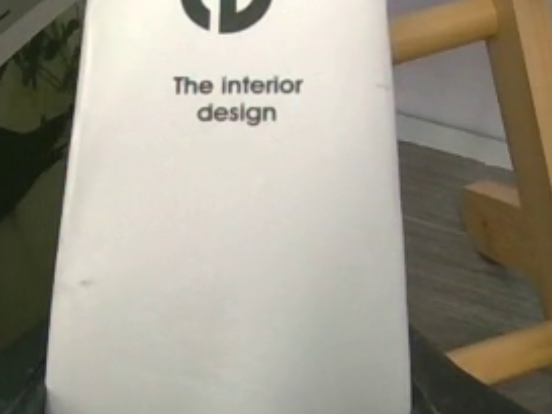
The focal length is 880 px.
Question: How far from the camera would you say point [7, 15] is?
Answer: 17.2 cm

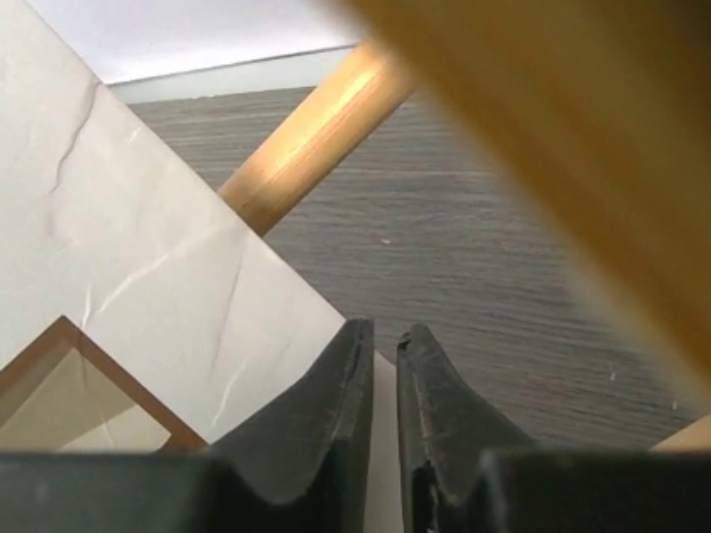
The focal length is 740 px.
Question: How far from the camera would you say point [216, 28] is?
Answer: 37.0 cm

